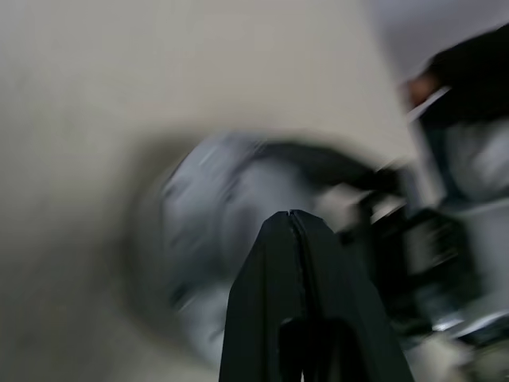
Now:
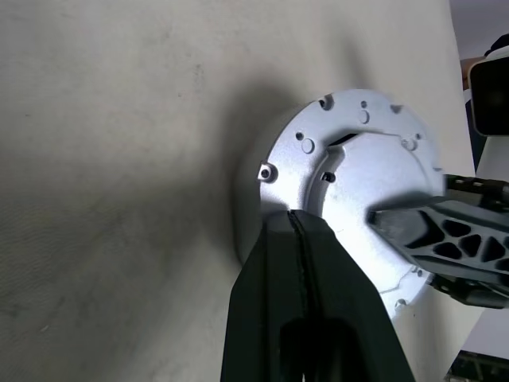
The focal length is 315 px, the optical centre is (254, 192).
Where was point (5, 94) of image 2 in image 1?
out of view
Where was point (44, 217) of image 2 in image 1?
out of view
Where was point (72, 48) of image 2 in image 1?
out of view
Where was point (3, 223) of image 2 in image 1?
out of view
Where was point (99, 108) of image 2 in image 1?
out of view
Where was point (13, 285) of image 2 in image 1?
out of view
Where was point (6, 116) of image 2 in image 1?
out of view
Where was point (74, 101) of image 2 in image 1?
out of view
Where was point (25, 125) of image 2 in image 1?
out of view
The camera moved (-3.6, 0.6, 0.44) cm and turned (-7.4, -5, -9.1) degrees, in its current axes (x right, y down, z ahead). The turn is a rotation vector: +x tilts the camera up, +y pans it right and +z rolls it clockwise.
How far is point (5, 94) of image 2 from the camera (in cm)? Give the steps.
In image 1: out of view, so can't triangulate
Depth ≈ 7.5 cm
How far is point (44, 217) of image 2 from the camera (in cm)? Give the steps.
In image 1: out of view, so can't triangulate
Depth ≈ 8.0 cm
